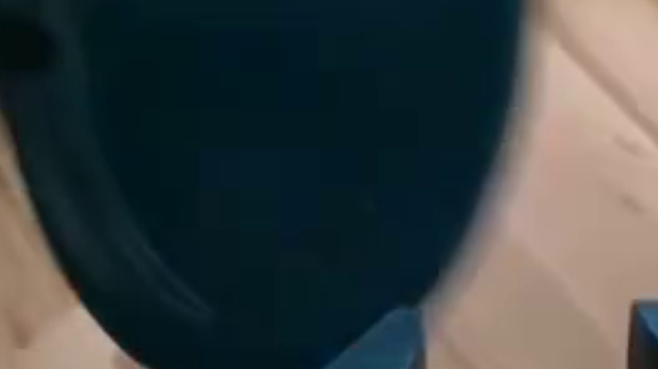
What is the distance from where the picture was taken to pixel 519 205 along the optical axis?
43.3cm

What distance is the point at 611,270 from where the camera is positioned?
15.89 inches

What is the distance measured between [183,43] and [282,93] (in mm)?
44

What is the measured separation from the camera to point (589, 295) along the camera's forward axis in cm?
40.3

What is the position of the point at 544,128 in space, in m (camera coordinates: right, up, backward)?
(0.121, 0.031, -0.443)

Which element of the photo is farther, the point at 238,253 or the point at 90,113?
the point at 90,113

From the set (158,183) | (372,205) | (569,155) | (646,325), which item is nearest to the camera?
(646,325)

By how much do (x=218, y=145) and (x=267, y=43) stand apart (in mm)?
36

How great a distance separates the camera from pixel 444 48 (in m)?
0.199

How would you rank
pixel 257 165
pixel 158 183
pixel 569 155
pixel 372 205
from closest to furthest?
pixel 372 205
pixel 257 165
pixel 158 183
pixel 569 155

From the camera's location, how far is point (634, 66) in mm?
438

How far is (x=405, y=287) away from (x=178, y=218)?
0.089 m

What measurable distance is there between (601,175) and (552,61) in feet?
0.253

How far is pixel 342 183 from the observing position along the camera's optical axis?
0.734 feet

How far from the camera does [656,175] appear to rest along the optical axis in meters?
0.413

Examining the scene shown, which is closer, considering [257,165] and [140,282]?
[257,165]

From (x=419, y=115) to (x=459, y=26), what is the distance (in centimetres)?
2.5

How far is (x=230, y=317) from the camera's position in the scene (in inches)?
9.86

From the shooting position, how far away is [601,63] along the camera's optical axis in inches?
17.53

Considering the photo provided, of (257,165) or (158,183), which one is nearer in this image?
(257,165)

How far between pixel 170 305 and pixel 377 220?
84 mm

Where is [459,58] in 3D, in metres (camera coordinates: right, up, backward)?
(0.032, 0.031, -0.196)

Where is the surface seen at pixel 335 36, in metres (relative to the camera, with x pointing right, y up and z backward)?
(0.002, 0.040, -0.223)
